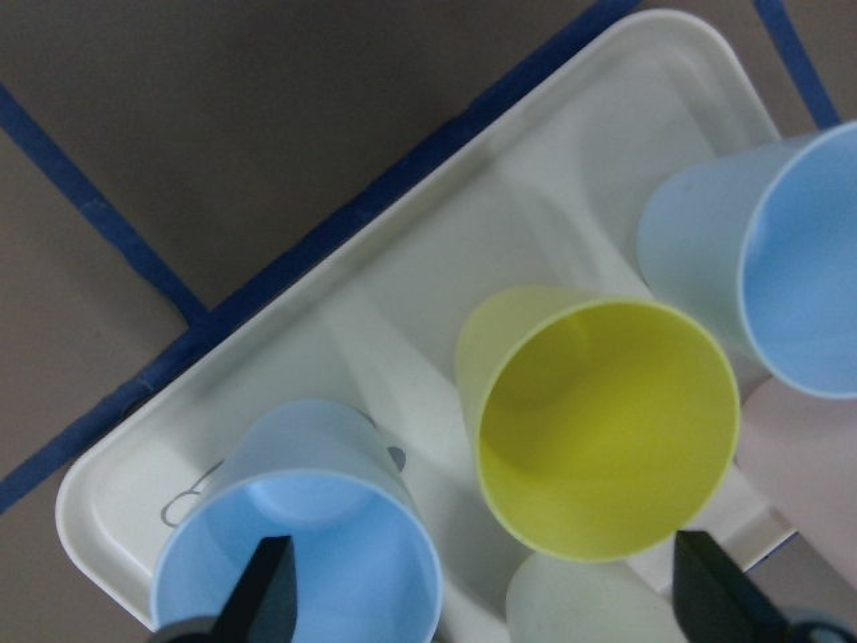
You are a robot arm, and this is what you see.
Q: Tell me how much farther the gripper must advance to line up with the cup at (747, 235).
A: About 0.008m along the axis.
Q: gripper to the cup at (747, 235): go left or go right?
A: I'd say right.
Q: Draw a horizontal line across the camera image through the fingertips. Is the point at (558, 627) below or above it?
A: The point at (558, 627) appears below the fingertips in the camera image.
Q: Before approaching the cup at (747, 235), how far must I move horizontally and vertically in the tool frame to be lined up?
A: Move 0.068m right and 0.080m up.
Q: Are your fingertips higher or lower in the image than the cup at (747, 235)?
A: In the image, the fingertips appear lower than the cup at (747, 235).
